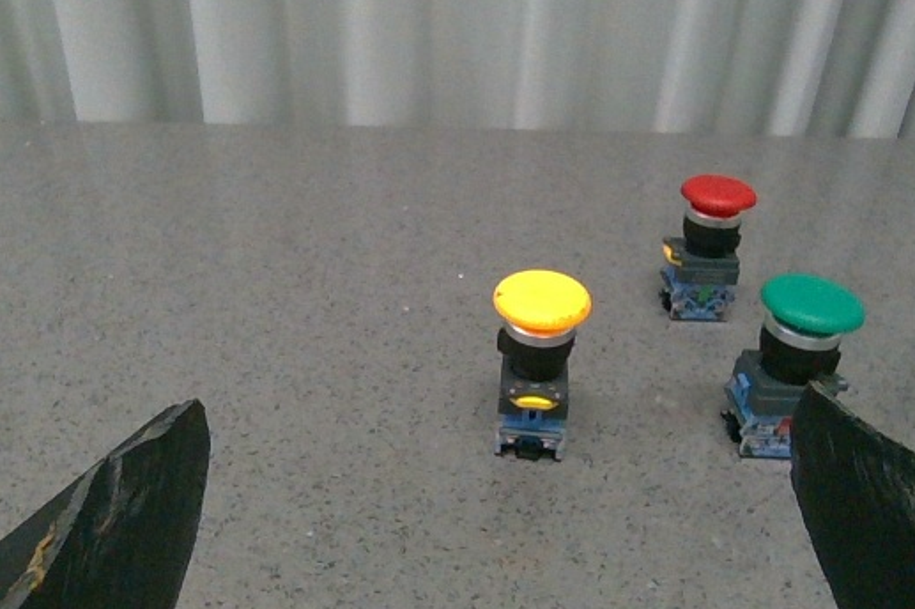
Prompt: How wide does the hand have to open to take the yellow cap seen at (538, 301)?
Response: Roughly 3.8 centimeters

Prompt: The yellow cap seen at (538, 301) — depth?
Response: Roughly 28.1 centimeters

